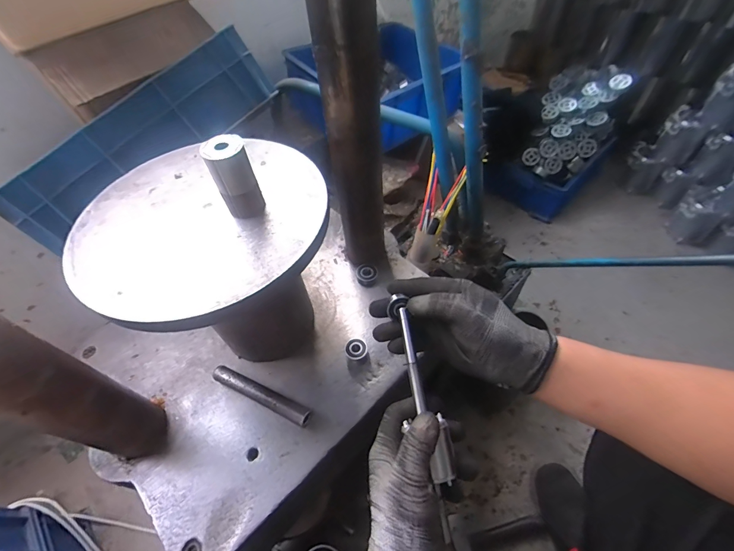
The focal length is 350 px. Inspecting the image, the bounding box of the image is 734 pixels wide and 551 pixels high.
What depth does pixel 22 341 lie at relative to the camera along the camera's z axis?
274mm

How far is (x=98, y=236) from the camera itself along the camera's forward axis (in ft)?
1.165

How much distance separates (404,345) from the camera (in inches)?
14.54

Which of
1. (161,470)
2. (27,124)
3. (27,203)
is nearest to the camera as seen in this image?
(161,470)

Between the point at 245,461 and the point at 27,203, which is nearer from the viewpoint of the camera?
the point at 245,461

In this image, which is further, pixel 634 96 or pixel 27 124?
pixel 634 96

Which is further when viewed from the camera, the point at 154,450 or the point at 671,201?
the point at 671,201

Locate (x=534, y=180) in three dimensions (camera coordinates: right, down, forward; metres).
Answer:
(0.528, -0.298, 1.098)

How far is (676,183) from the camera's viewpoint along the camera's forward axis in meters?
1.088

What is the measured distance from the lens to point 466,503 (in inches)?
28.43

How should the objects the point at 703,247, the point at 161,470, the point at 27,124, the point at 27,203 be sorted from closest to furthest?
the point at 161,470
the point at 27,203
the point at 27,124
the point at 703,247

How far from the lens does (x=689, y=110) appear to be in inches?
39.65

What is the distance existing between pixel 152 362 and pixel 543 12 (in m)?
1.478

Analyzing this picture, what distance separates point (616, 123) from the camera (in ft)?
3.872

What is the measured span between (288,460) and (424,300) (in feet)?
0.802

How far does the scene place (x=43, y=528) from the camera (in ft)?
2.080

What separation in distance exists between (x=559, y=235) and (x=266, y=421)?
106.0 centimetres

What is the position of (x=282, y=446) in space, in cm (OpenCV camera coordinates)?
(-10.0, 20.2, 41.2)

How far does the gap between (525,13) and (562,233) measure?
95.4 centimetres

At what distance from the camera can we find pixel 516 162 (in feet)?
3.577

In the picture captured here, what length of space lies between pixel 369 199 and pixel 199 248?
0.231 meters

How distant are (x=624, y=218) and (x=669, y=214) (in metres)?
0.159

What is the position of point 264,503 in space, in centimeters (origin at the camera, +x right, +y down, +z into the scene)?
(-11.1, 24.8, 37.9)
